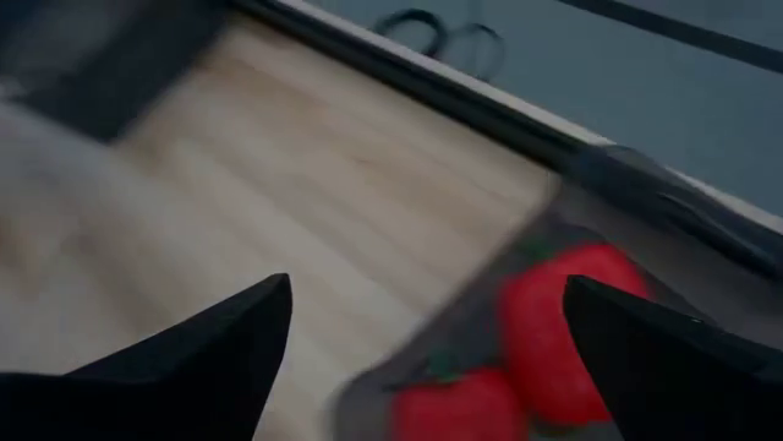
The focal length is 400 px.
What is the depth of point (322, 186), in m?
0.309
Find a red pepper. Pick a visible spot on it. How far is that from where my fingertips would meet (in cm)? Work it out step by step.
Where the fingertips would meet: at (433, 291), depth ≈ 10.9 cm
Red pepper: at (466, 409), depth ≈ 17.6 cm
Forward = object depth - fingertip depth = 17.6 - 10.9 = 6.7 cm
Right of the fingertips ≈ 2.2 cm
Down from the fingertips ≈ 6.4 cm
Distance = sqrt(forward^2 + right^2 + down^2) = sqrt(6.7^2 + 2.2^2 + 6.4^2) = 9.5 cm
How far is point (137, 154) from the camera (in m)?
0.363
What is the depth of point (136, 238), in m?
0.330
